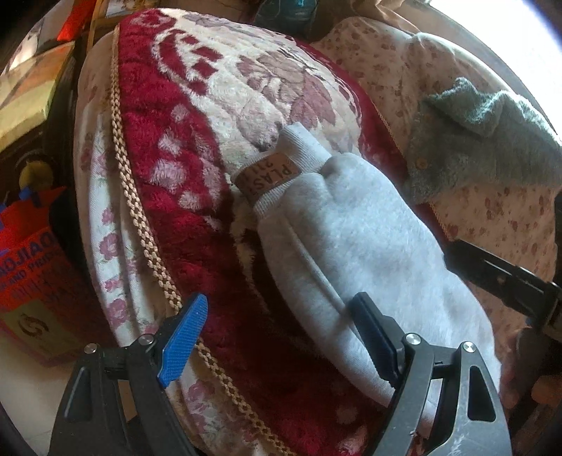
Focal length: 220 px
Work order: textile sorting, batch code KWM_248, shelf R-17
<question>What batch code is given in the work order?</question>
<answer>KWM_248</answer>
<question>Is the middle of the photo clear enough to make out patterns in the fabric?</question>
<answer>Yes, the middle is clear enough to see the fabric patterns.</answer>
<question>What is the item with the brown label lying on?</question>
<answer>a red-and-cream floral fabric</answer>
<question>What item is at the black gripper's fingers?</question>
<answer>a grey knit garment</answer>
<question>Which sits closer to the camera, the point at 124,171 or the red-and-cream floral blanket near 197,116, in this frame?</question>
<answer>The point at 124,171</answer>
